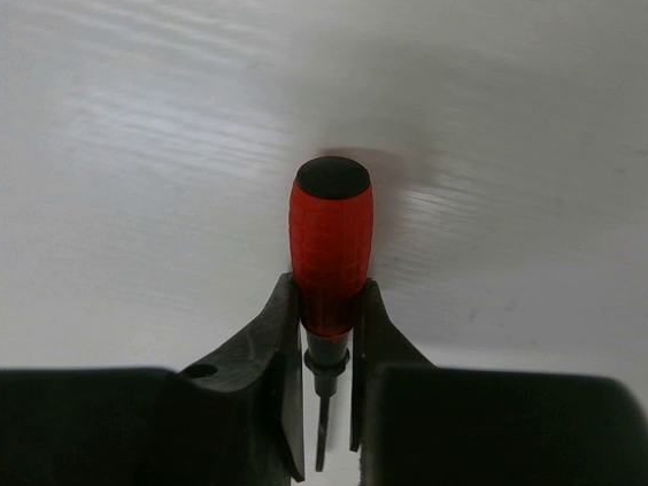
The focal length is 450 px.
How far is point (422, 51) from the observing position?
0.104 metres

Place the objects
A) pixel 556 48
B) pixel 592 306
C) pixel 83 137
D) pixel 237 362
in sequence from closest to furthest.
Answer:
pixel 237 362, pixel 556 48, pixel 83 137, pixel 592 306

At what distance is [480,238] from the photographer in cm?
13.8

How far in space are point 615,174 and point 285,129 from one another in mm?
92

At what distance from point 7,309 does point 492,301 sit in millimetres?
179

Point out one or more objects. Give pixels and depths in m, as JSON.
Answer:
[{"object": "short red-handled screwdriver", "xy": [331, 239], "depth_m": 0.116}]

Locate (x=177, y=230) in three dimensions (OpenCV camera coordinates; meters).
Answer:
(-0.046, -0.004, 0.145)

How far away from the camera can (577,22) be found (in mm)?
97

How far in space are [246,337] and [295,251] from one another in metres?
0.036

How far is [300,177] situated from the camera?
0.115 m

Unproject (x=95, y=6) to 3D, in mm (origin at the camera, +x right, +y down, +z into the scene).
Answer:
(-52, -54, 103)

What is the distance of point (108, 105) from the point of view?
119 millimetres

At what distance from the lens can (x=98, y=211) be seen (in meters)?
0.142

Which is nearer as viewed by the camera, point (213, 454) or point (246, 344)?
point (213, 454)

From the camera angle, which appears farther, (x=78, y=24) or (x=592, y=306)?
(x=592, y=306)

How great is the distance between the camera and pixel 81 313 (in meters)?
0.174

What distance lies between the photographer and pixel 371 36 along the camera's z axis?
10.3 cm

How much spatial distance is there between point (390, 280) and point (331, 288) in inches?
1.30
